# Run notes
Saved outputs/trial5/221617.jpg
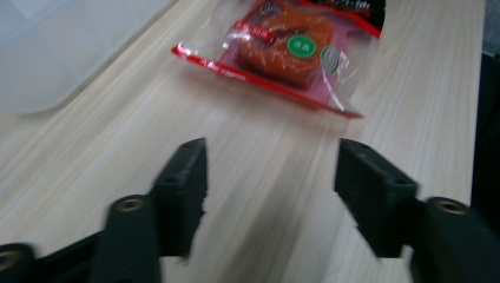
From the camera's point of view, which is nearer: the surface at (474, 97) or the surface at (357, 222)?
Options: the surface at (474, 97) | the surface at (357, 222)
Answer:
the surface at (357, 222)
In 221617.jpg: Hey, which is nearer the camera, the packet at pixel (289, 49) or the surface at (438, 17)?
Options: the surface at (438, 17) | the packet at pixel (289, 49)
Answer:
the packet at pixel (289, 49)
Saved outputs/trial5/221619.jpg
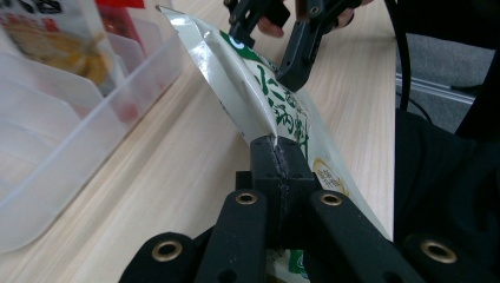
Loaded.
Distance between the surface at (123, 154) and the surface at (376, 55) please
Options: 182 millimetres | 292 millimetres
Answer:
292 millimetres
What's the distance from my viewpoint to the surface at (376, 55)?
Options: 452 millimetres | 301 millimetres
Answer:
301 millimetres
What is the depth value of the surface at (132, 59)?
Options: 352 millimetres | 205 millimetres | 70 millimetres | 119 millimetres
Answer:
205 millimetres
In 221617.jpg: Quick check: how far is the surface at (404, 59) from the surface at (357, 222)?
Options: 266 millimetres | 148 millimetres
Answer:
148 millimetres
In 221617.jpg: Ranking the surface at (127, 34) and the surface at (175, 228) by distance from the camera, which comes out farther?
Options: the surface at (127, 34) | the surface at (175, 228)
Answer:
the surface at (127, 34)
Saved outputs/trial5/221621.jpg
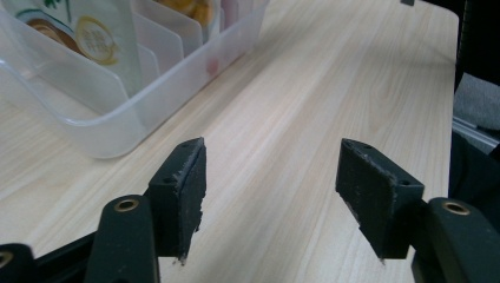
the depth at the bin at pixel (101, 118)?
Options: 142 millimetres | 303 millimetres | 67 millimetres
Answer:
142 millimetres
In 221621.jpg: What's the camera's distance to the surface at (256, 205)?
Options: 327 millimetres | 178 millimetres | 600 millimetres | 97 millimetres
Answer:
178 millimetres
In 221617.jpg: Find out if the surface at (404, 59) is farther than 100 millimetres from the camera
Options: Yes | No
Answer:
Yes
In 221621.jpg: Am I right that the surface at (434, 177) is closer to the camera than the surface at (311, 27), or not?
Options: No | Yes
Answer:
Yes
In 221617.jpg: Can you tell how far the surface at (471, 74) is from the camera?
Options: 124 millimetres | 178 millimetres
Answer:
178 millimetres
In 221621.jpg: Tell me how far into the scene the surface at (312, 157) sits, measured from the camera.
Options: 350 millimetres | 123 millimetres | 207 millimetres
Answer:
207 millimetres
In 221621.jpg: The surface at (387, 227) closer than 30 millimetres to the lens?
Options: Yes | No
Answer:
No
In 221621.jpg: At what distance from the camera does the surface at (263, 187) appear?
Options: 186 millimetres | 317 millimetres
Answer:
186 millimetres
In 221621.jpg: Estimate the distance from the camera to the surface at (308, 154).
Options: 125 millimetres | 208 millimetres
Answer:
208 millimetres
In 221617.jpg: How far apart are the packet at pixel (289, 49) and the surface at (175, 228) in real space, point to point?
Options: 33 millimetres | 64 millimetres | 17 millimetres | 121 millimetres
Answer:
121 millimetres
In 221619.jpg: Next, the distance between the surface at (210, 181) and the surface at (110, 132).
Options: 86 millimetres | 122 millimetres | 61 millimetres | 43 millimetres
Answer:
86 millimetres
